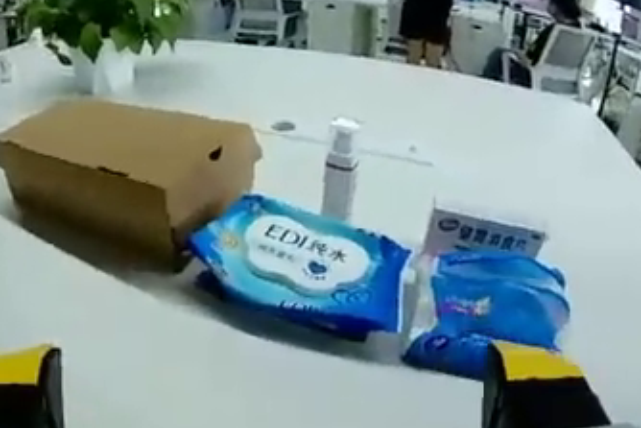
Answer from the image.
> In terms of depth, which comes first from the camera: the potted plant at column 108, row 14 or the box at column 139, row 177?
box
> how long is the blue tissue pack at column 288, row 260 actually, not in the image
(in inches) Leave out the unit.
6.9
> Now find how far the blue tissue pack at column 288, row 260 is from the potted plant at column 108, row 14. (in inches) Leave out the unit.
26.1
